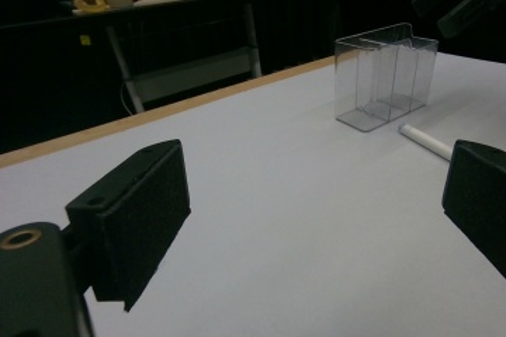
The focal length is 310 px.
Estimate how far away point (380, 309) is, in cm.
19.3
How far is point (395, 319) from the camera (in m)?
0.187
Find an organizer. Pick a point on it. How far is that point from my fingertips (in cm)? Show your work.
Where the fingertips would meet: at (308, 155), depth ≈ 10.8 cm
Organizer: at (383, 77), depth ≈ 35.2 cm
Forward = object depth - fingertip depth = 35.2 - 10.8 = 24.4 cm
Right of the fingertips ≈ 9.6 cm
Down from the fingertips ≈ -10.0 cm
Total distance = sqrt(forward^2 + right^2 + down^2) = sqrt(24.4^2 + 9.6^2 + (-10.0)^2) = 28.1 cm
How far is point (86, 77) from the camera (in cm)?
158.5
